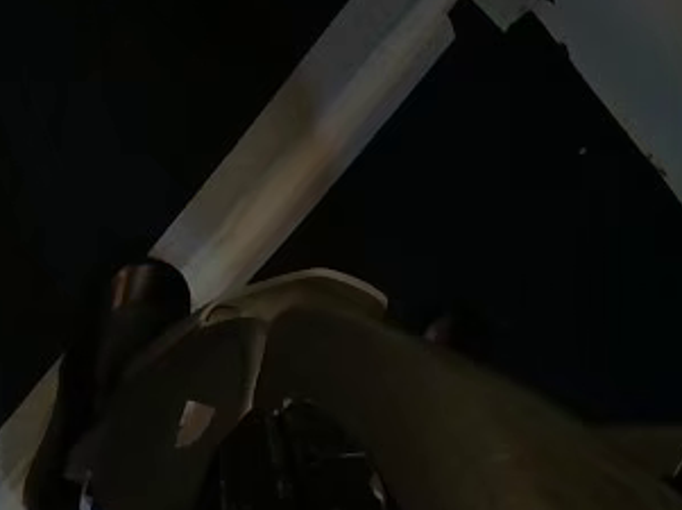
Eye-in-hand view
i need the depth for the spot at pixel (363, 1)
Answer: 69.8 cm
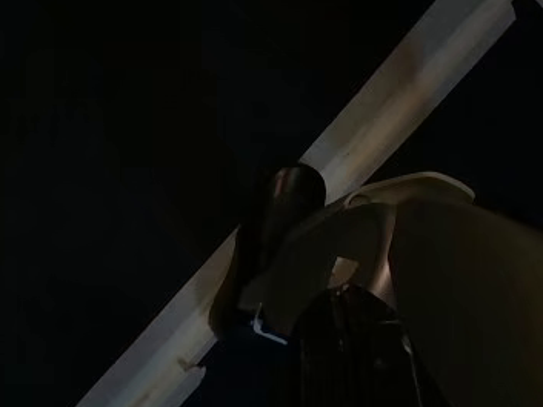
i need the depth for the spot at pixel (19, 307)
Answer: 65.6 cm
